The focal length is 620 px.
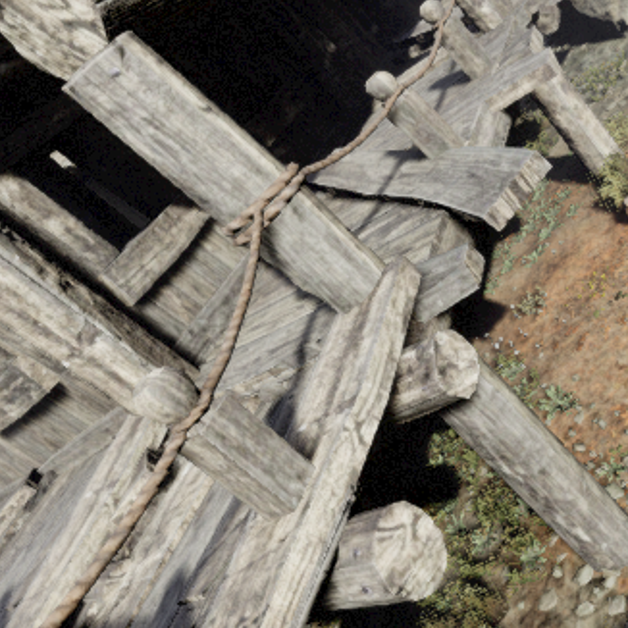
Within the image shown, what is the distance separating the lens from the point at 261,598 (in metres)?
2.12

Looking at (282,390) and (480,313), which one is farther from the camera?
(480,313)

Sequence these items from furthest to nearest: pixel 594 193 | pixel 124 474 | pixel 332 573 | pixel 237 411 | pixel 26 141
pixel 594 193, pixel 26 141, pixel 124 474, pixel 237 411, pixel 332 573

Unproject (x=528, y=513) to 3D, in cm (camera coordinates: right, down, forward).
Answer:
(174, 161, 471)

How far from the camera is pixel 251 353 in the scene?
4.26 metres

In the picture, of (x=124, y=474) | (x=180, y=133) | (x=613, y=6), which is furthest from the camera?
(x=613, y=6)

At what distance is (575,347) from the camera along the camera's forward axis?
551 centimetres

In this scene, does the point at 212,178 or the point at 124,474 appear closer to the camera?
the point at 212,178

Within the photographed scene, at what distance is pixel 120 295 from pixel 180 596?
102 inches

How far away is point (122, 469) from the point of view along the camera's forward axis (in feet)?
13.8

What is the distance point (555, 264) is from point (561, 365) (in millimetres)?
1592

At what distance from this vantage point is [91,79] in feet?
9.84

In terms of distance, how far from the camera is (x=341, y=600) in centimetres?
220

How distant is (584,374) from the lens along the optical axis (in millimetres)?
5190

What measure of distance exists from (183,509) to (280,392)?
2.80 ft

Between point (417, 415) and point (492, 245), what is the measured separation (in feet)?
18.2

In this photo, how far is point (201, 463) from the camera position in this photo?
2386mm

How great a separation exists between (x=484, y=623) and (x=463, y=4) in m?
5.84

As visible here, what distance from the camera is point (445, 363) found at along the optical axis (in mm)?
2771

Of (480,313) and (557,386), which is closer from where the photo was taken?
(557,386)

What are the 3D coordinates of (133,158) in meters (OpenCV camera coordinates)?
(-1.46, -1.30, 5.56)

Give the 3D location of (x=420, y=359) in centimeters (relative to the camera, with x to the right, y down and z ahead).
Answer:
(50, 21, 277)

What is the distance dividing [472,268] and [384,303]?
52 centimetres
